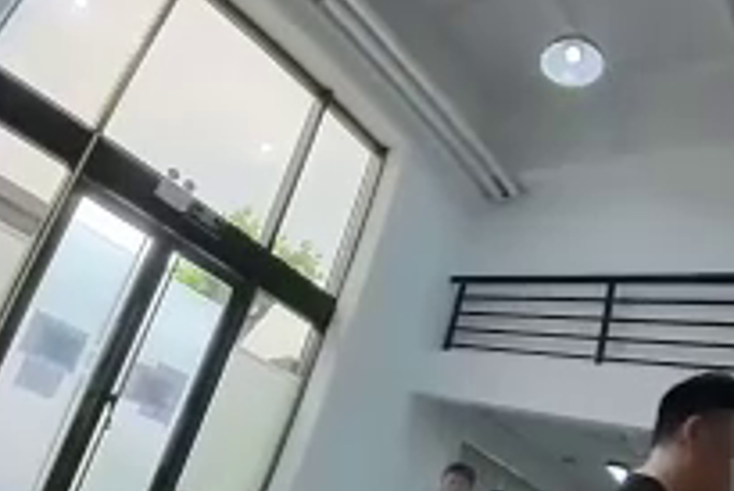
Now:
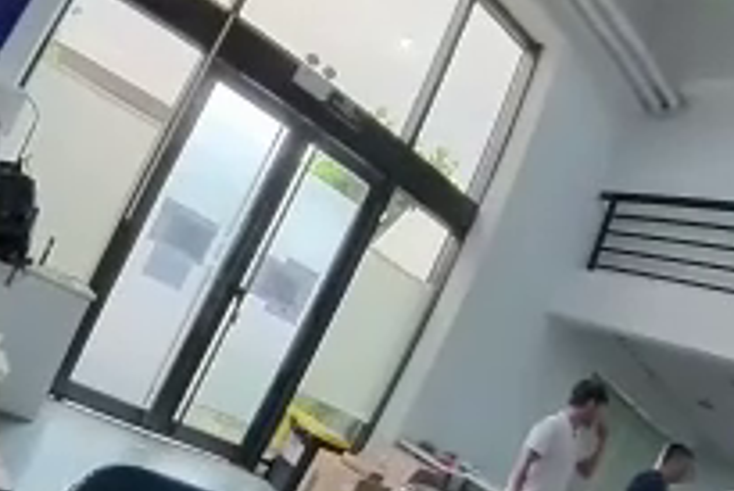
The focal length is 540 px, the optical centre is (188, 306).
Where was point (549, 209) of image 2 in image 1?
[404, 297]
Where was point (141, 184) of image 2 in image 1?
[10, 298]
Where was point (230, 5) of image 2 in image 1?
[95, 124]
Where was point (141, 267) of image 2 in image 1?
[13, 379]
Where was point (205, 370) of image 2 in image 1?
[83, 477]
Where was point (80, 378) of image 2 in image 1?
out of view
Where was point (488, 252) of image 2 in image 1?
[349, 342]
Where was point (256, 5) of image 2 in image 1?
[119, 123]
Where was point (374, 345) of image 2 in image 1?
[247, 439]
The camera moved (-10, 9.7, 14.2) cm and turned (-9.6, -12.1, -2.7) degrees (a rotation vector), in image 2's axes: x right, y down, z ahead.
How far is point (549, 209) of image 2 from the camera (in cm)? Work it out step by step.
Same point in image 1: (404, 297)
Lens distortion: too large to triangulate
Estimated depth ≈ 417.8 cm
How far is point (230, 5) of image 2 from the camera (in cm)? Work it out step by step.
Same point in image 1: (95, 124)
Lens distortion: too large to triangulate
Estimated depth ≈ 335.3 cm
